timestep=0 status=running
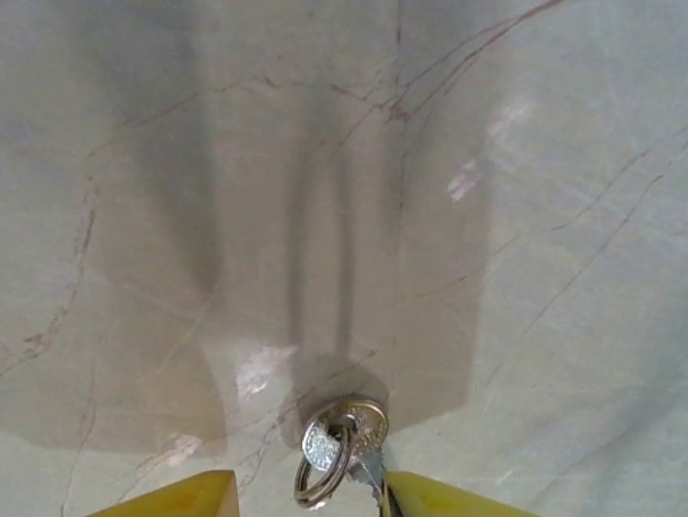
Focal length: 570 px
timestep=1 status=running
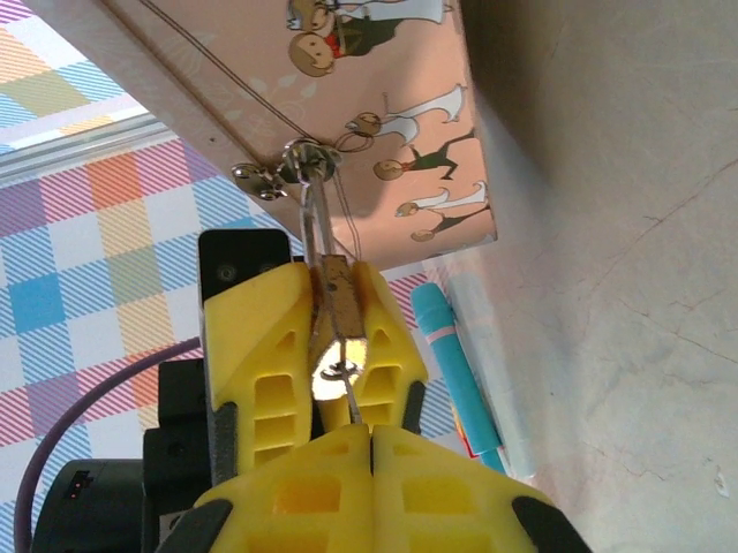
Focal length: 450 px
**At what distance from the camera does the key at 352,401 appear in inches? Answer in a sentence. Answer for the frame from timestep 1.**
Along the camera's viewing axis, the key at 352,401 is 4.7 inches out.

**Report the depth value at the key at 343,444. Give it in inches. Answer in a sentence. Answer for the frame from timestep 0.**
From where the picture was taken, the key at 343,444 is about 3.9 inches away.

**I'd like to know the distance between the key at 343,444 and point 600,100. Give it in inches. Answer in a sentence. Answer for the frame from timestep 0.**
A string stretched from the key at 343,444 to point 600,100 would measure 2.6 inches.

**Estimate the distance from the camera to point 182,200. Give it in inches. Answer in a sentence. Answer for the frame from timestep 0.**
Looking through the camera, point 182,200 is about 3.1 inches away.

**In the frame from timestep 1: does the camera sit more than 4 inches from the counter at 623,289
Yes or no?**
Yes.

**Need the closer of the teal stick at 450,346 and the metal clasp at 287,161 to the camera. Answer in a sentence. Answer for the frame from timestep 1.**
Between the teal stick at 450,346 and the metal clasp at 287,161, the one that comes first in depth is the metal clasp.

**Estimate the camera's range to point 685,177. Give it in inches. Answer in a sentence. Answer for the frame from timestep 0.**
Judging by eye, point 685,177 is 3.5 inches from the camera.

